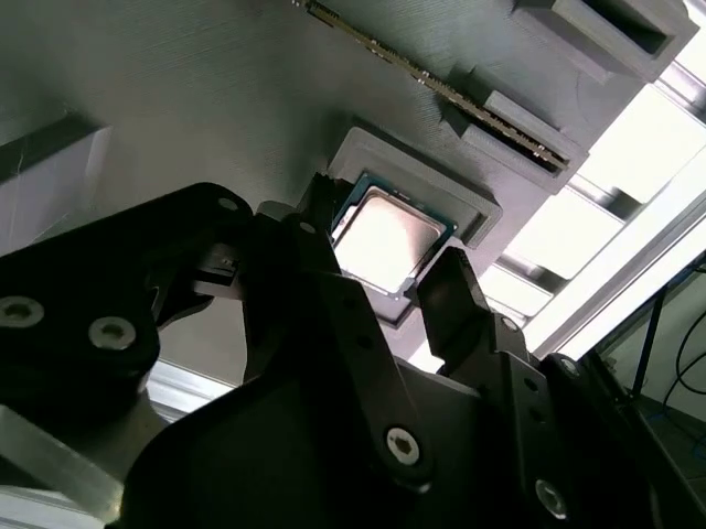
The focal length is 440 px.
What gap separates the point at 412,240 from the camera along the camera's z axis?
0.485ft

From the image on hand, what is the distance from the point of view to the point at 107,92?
0.442ft

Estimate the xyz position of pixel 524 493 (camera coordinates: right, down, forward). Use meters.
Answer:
(0.026, 0.035, 0.065)

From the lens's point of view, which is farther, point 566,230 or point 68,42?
point 566,230

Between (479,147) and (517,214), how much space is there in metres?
0.046

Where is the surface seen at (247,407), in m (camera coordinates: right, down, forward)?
(-0.016, 0.022, 0.067)

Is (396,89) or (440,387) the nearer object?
(440,387)

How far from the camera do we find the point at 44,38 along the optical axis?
0.416ft

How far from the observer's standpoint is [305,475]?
61mm

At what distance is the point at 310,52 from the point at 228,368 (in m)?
0.138

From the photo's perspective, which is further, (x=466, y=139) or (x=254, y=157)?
(x=254, y=157)

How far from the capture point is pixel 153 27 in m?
0.125

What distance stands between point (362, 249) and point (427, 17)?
7.3cm

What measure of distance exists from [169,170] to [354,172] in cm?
6.4

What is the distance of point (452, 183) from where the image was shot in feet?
0.459

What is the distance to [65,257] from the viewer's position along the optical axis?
0.076 meters

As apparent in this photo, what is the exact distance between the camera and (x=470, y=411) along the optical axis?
3.38 inches

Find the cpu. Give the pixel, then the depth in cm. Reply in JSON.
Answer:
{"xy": [392, 236], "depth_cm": 14.7}
